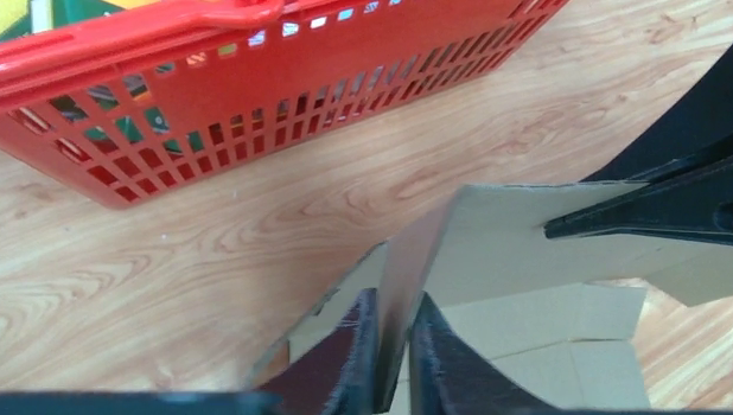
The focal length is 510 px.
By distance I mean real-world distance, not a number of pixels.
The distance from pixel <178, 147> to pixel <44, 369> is 0.19 metres.
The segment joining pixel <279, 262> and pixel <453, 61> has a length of 0.22 metres.
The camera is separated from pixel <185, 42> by 0.21 metres.
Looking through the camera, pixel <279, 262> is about 0.42 metres away.
